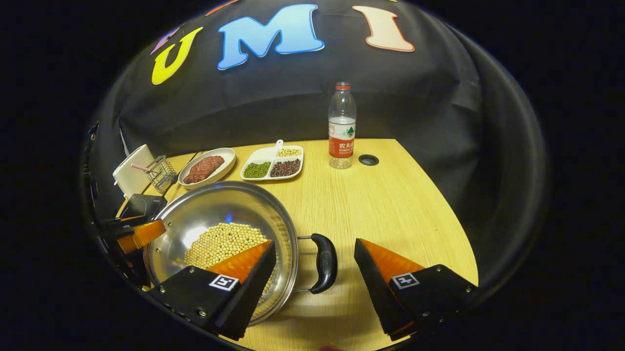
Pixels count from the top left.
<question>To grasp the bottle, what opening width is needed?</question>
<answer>55 millimeters</answer>
